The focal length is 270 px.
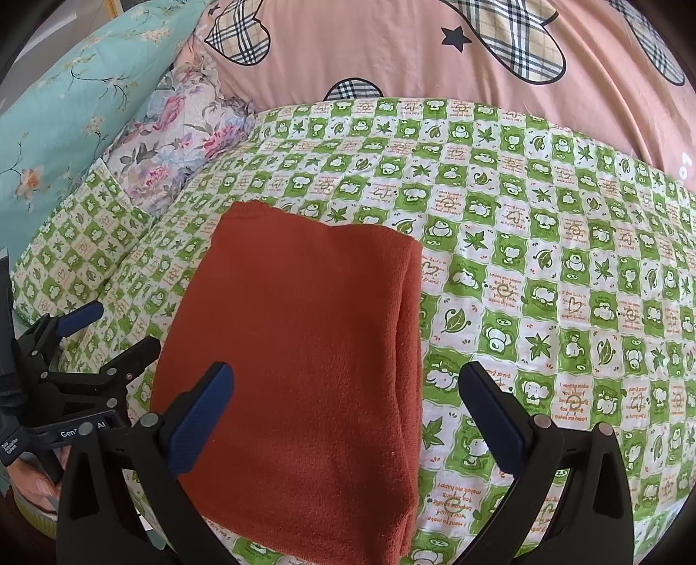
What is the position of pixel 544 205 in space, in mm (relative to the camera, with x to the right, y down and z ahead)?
(244, -104, 255)

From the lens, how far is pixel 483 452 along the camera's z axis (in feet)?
0.51

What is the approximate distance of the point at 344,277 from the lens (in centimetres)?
20.7

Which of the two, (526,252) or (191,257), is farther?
(191,257)

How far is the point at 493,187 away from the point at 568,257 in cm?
12.7

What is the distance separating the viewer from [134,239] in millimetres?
403

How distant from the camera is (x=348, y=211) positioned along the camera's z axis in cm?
31.4

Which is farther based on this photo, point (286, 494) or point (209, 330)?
point (209, 330)

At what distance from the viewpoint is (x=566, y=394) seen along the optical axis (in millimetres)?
157

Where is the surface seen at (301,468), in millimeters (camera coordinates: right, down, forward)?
(-29, 115, 144)

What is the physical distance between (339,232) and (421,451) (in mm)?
200

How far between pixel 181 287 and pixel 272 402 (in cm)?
23.6

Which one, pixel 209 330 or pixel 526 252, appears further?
pixel 526 252

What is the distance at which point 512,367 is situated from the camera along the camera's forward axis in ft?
0.61

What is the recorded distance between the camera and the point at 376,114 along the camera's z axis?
0.38 meters

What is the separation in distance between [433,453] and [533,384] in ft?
0.33

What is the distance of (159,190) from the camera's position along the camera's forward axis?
43.6 centimetres

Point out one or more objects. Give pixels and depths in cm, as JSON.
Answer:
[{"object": "garment", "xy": [566, 283], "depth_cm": 21.2}]
